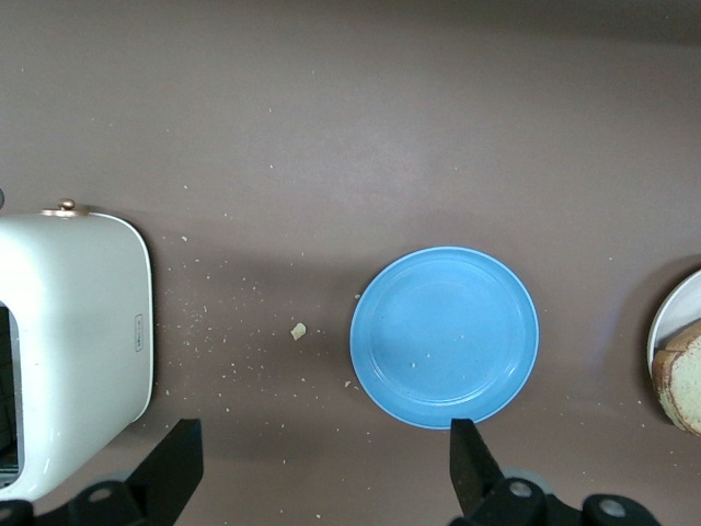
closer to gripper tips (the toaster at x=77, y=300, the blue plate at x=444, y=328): the toaster
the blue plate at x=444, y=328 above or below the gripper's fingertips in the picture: above
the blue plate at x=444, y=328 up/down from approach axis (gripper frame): down by 2.9 cm
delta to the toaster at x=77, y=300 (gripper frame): left by 20.6 cm, up by 2.2 cm and forward by 16.6 cm
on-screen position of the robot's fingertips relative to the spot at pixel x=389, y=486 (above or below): above
